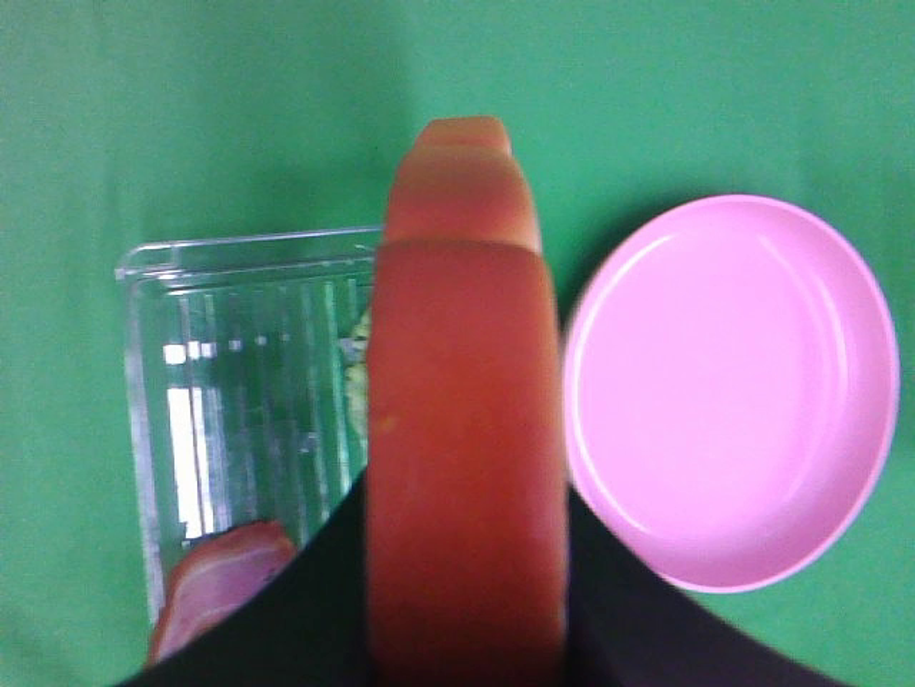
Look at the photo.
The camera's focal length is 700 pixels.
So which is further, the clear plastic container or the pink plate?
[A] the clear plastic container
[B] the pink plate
[B]
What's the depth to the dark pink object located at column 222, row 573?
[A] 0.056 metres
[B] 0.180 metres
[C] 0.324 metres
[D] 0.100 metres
[C]
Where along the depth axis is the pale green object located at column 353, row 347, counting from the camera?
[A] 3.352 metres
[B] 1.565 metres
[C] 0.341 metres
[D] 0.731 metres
[C]
